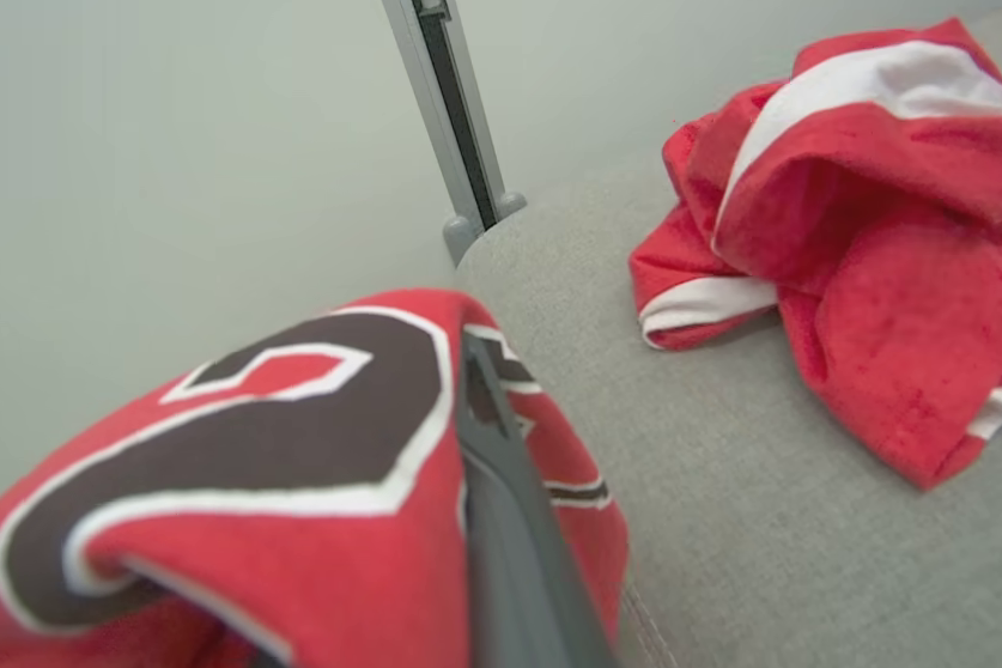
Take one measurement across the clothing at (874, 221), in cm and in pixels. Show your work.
Actual size ≈ 15.2 cm
Edge pixels: (798, 366), (971, 39)
Size in the image = √((971 − 798)² + (366 − 39)²) = 370 px
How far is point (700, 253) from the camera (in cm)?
28.9
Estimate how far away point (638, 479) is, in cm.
25.8
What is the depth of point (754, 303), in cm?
26.6
